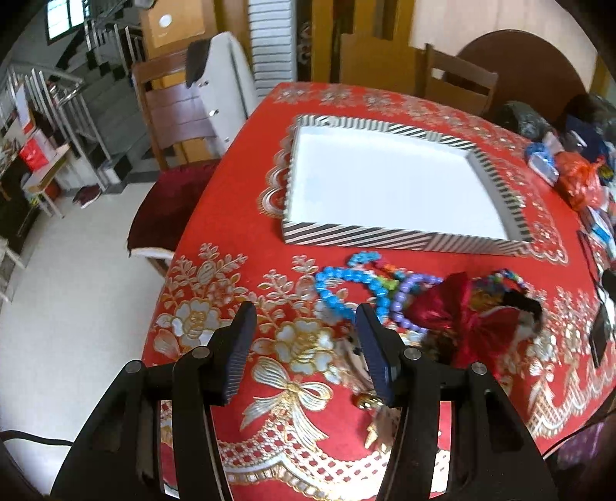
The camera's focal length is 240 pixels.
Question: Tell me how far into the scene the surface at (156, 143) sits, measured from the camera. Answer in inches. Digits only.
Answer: 29.4

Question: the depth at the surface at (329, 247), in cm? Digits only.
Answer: 24.1

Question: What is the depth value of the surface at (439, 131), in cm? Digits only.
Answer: 40.8

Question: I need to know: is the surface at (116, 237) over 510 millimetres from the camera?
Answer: Yes.

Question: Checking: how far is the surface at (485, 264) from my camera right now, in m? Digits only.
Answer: 0.229

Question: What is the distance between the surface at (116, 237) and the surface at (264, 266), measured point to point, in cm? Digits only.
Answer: 154.0

